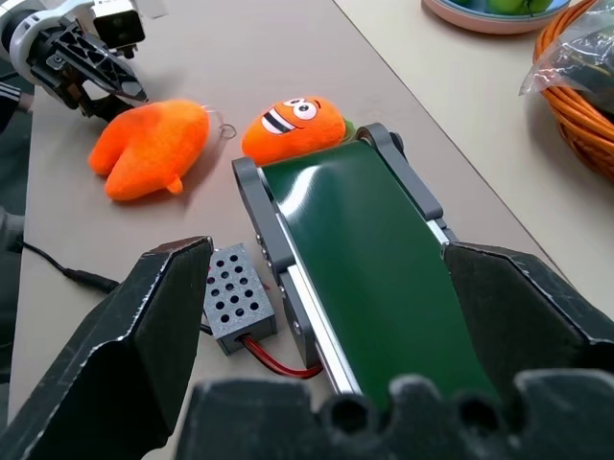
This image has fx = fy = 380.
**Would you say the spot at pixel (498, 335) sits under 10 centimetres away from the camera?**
yes

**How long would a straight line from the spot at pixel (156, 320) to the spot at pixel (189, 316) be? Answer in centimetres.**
1.7 centimetres

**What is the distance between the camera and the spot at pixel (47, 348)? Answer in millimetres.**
255 millimetres

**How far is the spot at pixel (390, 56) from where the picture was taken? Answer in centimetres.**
42.5 centimetres

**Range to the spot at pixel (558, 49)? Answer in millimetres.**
290 millimetres

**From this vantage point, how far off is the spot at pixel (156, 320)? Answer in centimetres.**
6.5 centimetres

